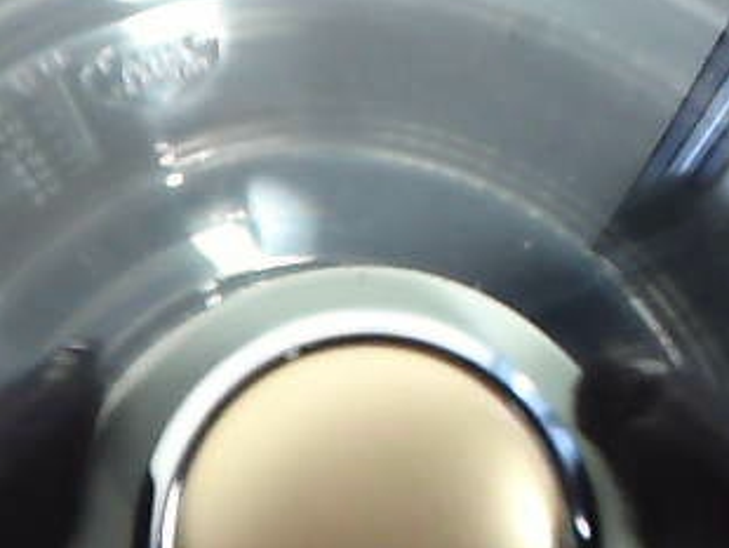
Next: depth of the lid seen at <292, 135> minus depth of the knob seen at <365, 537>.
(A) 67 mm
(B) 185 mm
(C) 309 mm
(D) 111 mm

D

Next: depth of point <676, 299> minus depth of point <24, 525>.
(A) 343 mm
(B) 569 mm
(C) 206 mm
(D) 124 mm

D

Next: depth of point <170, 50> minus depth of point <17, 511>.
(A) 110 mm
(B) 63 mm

A

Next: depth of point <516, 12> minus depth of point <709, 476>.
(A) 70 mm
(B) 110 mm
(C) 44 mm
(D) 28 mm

B

